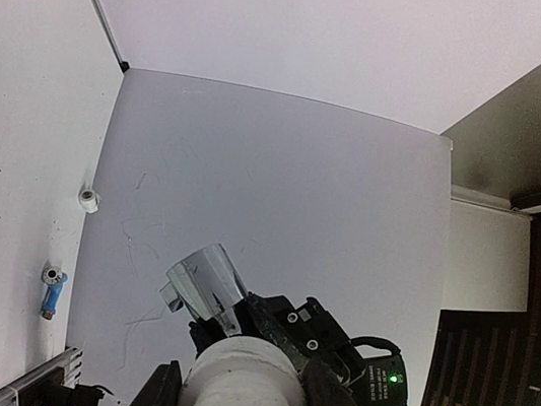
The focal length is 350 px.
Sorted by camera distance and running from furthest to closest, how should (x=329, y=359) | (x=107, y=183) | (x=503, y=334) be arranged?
1. (x=503, y=334)
2. (x=107, y=183)
3. (x=329, y=359)

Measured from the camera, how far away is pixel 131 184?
2.585 feet

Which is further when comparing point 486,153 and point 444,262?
point 486,153

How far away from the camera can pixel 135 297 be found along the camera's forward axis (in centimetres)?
74.7

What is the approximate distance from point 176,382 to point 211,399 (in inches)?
0.91

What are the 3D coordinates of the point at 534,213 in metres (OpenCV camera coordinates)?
(1.555, 0.063, 1.629)

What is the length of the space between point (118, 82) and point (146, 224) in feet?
1.187

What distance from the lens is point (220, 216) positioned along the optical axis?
81.5cm

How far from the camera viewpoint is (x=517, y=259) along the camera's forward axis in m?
1.597

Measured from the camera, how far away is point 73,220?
65.8 cm

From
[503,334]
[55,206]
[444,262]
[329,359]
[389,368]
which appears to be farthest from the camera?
[503,334]

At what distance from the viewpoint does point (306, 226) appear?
848mm

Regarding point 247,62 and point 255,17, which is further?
point 247,62

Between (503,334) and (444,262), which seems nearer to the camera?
(444,262)

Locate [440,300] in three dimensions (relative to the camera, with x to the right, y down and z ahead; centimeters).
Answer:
(48.7, 27.7, 88.2)

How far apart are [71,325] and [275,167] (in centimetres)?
64.1

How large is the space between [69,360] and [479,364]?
219.5 cm

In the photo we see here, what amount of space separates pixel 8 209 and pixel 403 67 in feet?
2.655

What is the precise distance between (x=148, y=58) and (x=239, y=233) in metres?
0.499

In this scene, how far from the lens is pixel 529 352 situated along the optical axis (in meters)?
1.409

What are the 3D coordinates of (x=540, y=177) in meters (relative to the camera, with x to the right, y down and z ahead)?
(1.360, -0.126, 1.372)

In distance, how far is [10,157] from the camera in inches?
15.31

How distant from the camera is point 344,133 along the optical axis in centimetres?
91.1
